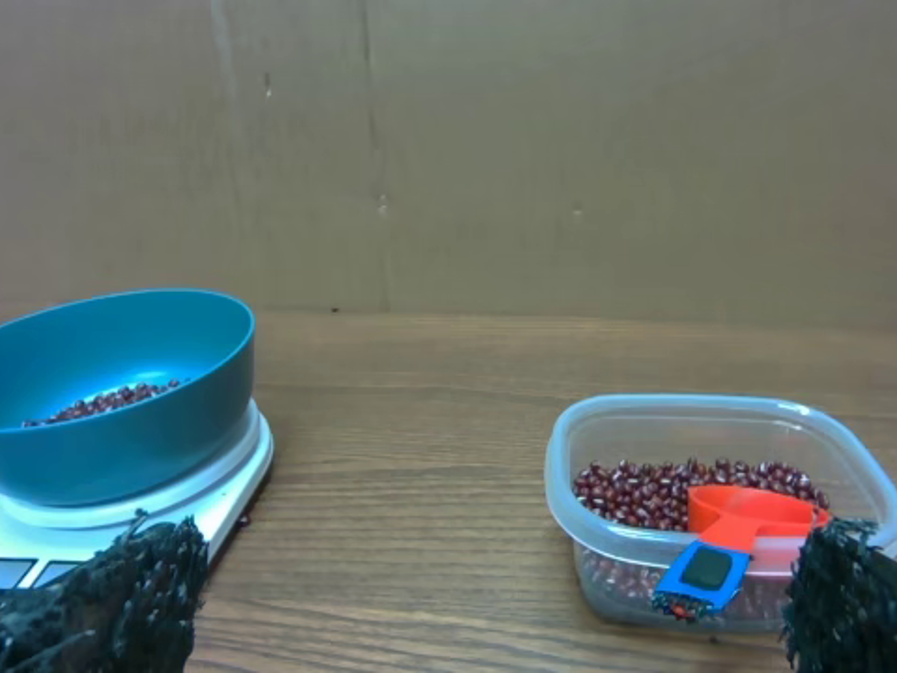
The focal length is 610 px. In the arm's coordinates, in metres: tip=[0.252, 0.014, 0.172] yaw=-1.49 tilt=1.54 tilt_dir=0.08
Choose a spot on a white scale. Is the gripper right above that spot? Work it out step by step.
White scale: at (10, 543)
Spot straight below the gripper: below the image
Offset right in the image ≈ -0.262 m
Offset up in the image ≈ 0.167 m
Image right, in the arm's axes = (cos(yaw), sin(yaw)) = (cos(-1.49), sin(-1.49)) = (0.081, -0.997)
Image up, in the arm's axes = (-sin(yaw), cos(yaw)) = (0.997, 0.081)
Move = offset right × image right + offset up × image up = -0.262 × (0.081, -0.997) + 0.167 × (0.997, 0.081) = (0.145, 0.275) m
Goal = tip + move = (0.252, 0.014) + (0.145, 0.275) = (0.397, 0.289) m
Distance to move = √(0.145² + 0.275²) = 0.311 m
Lined up (within 0.02 m)? 0.311 ≥ 0.02, so no
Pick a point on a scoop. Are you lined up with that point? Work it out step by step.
Scoop: at (686, 601)
Spot straight below the gripper: below the image
Offset right in the image ≈ 0.059 m
Offset up in the image ≈ 0.068 m
Image right, in the arm's axes = (cos(yaw), sin(yaw)) = (cos(-1.49), sin(-1.49)) = (0.081, -0.997)
Image up, in the arm's axes = (-sin(yaw), cos(yaw)) = (0.997, 0.081)
Move = offset right × image right + offset up × image up = 0.059 × (0.081, -0.997) + 0.068 × (0.997, 0.081) = (0.073, -0.053) m
Goal = tip + move = (0.252, 0.014) + (0.073, -0.053) = (0.325, -0.039) m
Distance to move = √(0.073² + (-0.053)²) = 0.090 m
Lined up (within 0.02 m)? 0.090 ≥ 0.02, so no
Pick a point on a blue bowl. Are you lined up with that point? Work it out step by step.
Blue bowl: at (96, 344)
Spot straight below the gripper: below the image
Offset right in the image ≈ -0.276 m
Offset up in the image ≈ 0.290 m
Image right, in the arm's axes = (cos(yaw), sin(yaw)) = (cos(-1.49), sin(-1.49)) = (0.081, -0.997)
Image up, in the arm's axes = (-sin(yaw), cos(yaw)) = (0.997, 0.081)
Move = offset right × image right + offset up × image up = -0.276 × (0.081, -0.997) + 0.290 × (0.997, 0.081) = (0.267, 0.299) m
Goal = tip + move = (0.252, 0.014) + (0.267, 0.299) = (0.519, 0.313) m
Distance to move = √(0.267² + 0.299²) = 0.401 m
Lined up (within 0.02 m)? 0.401 ≥ 0.02, so no
